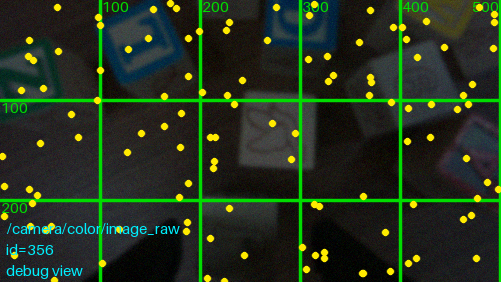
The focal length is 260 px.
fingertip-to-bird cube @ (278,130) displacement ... 0.5 in right / 1.3 in up / 0.8 in forward
